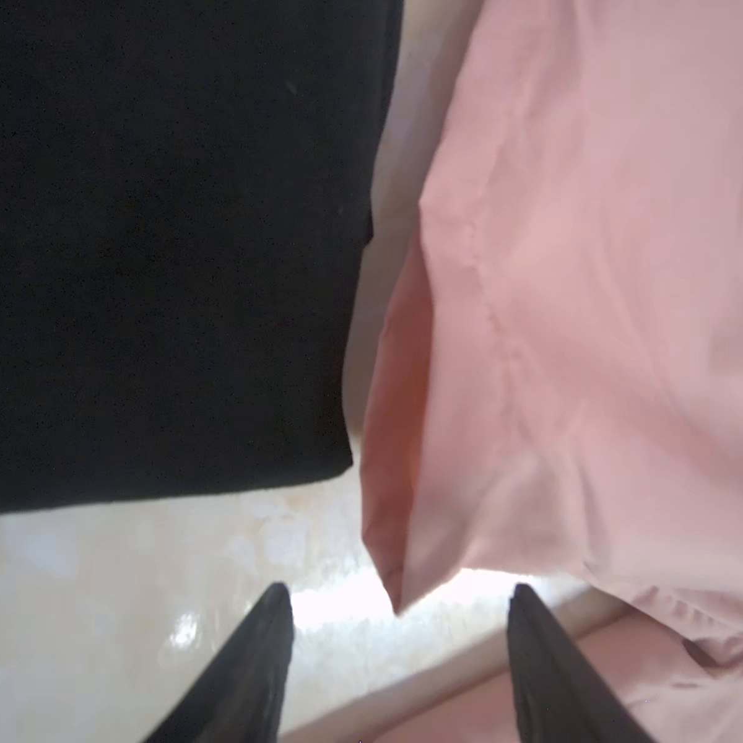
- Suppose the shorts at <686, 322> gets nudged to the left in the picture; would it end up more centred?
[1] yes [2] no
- [1]
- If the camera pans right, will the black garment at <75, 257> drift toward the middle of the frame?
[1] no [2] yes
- [1]
